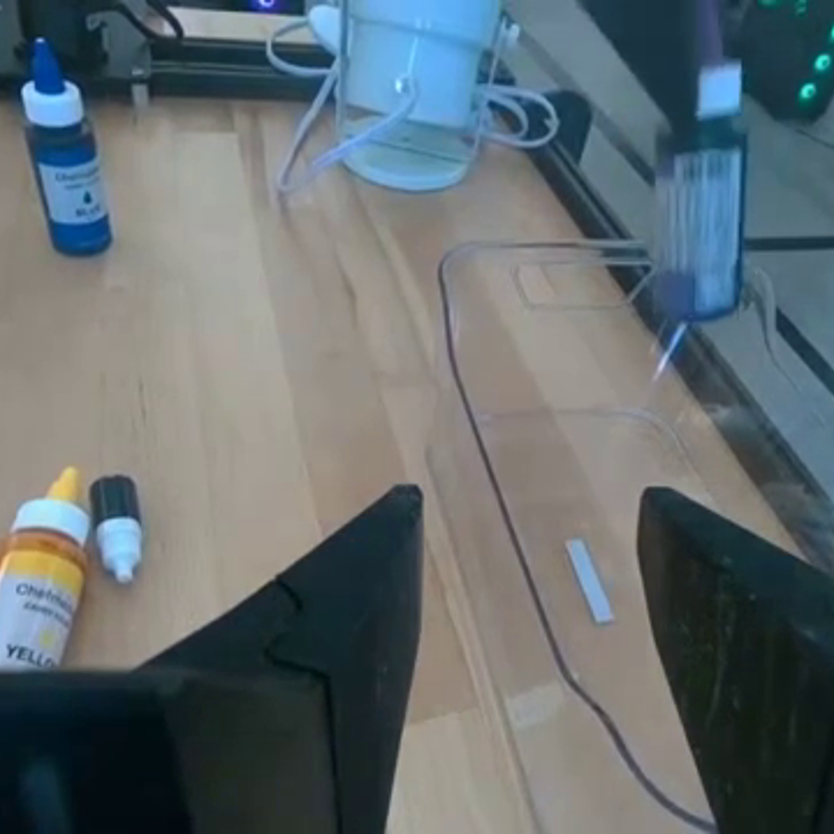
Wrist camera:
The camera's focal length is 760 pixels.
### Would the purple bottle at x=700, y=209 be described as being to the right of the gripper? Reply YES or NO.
YES.

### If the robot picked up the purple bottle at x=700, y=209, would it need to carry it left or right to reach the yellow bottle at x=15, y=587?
Left.

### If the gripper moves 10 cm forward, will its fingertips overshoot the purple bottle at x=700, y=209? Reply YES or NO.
NO.

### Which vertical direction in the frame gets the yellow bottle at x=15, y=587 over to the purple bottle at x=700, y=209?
Up.

